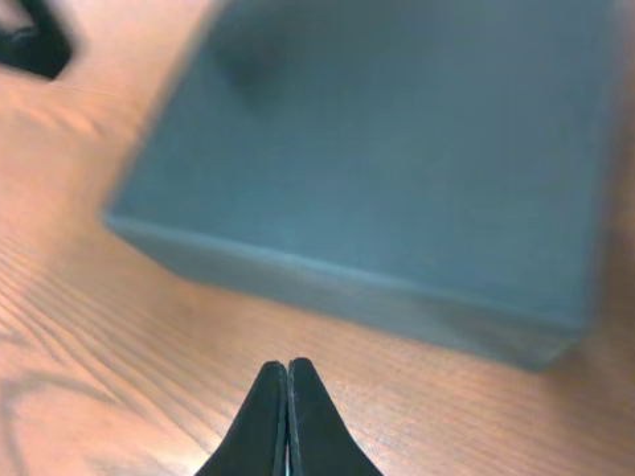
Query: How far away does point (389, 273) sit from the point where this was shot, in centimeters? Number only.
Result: 15.2
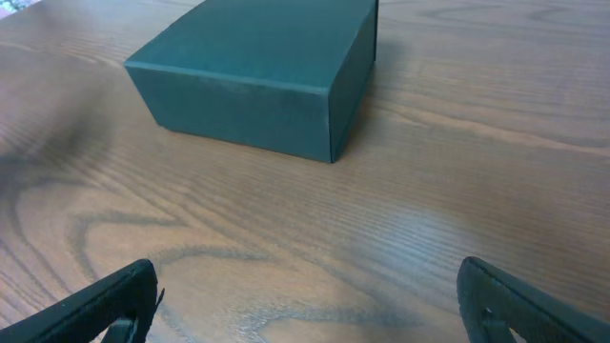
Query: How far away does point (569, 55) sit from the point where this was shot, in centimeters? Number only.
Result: 34.8
